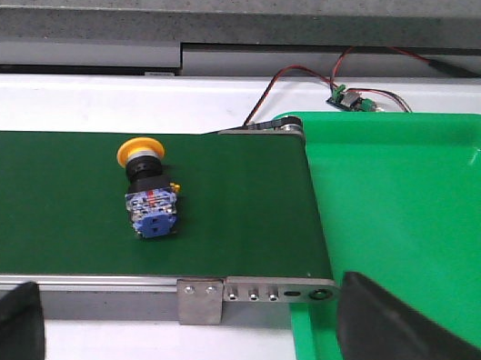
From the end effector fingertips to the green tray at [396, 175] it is 16.0 inches.
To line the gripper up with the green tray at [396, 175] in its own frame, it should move 8.2 inches right and 3.1 inches down.
